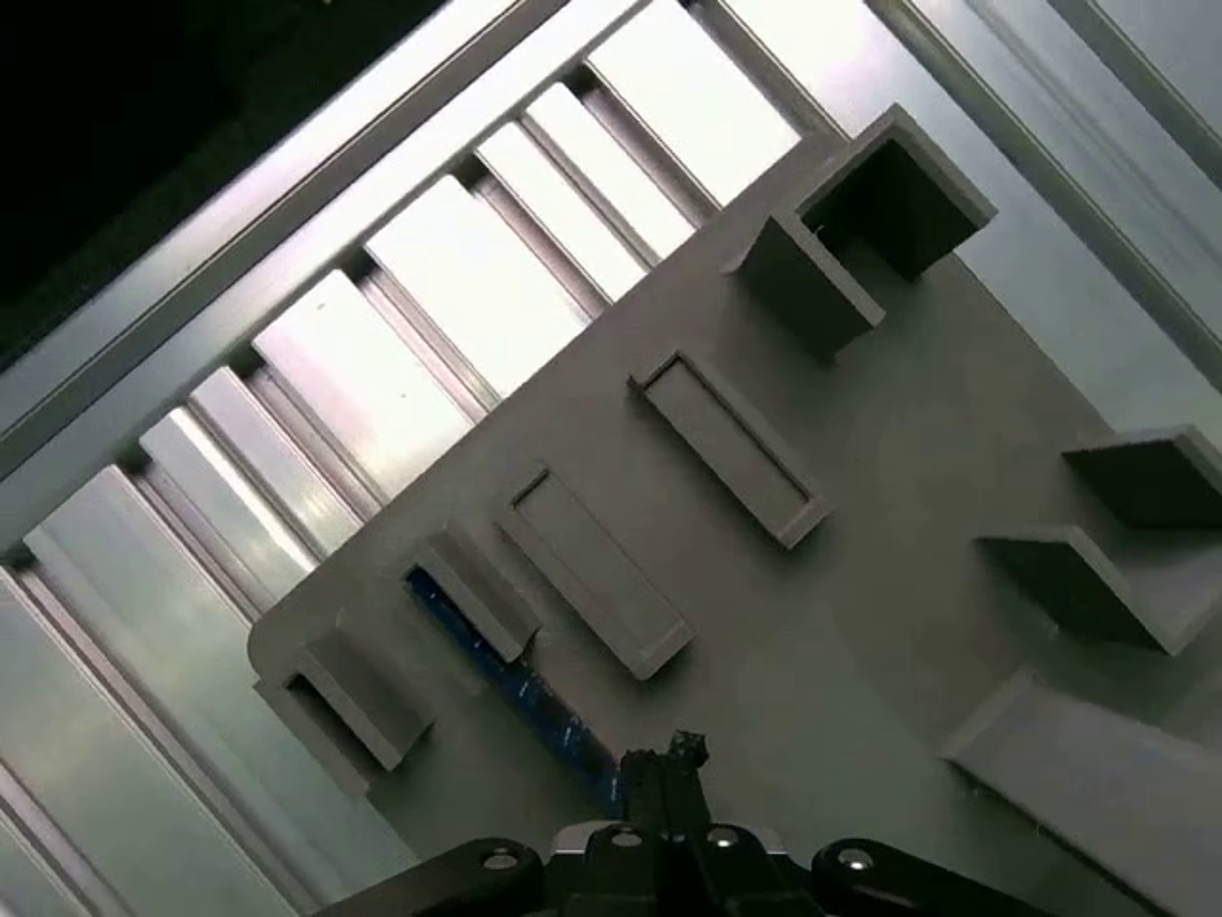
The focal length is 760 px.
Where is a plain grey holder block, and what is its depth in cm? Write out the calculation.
Pixel: (722, 428)
Opposite edges: (662, 365), (814, 526)
Apparent size = √((814 − 662)² + (526 − 365)²) = 221 px
True size ≈ 5.4 cm
Distance = focal length × true size ÷ apparent size = 760 × 5.4 ÷ 221 = 18.6 cm
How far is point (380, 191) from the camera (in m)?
0.203
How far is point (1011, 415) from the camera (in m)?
0.196
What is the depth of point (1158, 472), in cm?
17.1
